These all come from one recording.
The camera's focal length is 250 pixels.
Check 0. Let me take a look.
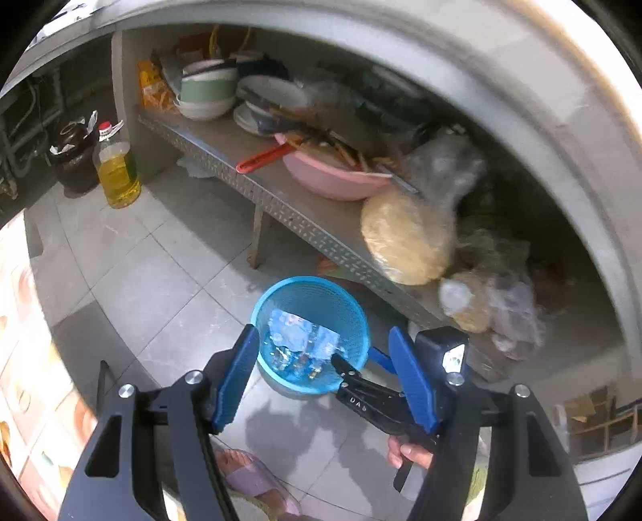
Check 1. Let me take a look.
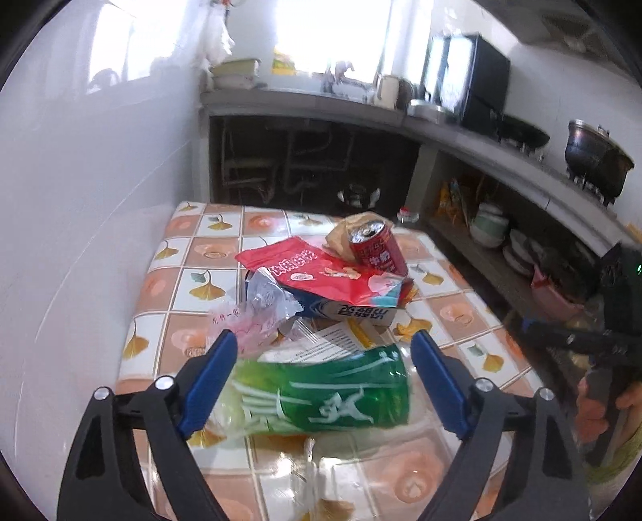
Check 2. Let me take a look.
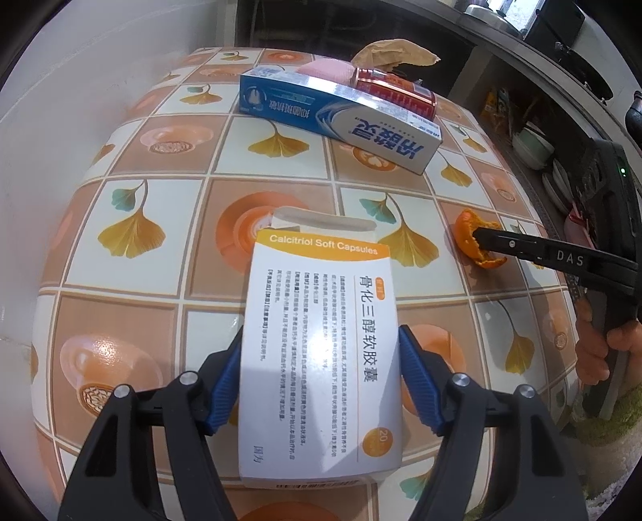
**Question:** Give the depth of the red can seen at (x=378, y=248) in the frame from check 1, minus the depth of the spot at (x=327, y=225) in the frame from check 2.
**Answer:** 17.5 cm

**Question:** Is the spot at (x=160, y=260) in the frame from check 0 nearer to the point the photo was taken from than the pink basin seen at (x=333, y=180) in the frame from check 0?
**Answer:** Nope

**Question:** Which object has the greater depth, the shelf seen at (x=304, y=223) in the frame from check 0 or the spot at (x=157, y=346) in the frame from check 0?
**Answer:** The spot at (x=157, y=346) in the frame from check 0

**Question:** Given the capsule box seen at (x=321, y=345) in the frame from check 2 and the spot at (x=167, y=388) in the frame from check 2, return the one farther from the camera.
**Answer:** The capsule box seen at (x=321, y=345) in the frame from check 2

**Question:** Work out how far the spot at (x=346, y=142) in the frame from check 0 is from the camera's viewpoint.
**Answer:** 39.7 cm

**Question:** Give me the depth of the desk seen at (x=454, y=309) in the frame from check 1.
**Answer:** 36.2 cm

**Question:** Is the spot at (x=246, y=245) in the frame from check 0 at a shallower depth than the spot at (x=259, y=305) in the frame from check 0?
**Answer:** Nope

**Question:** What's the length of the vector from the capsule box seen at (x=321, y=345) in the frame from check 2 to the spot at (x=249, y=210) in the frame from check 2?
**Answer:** 10.7 cm

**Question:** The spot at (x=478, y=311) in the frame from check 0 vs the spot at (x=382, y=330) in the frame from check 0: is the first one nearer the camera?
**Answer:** Yep

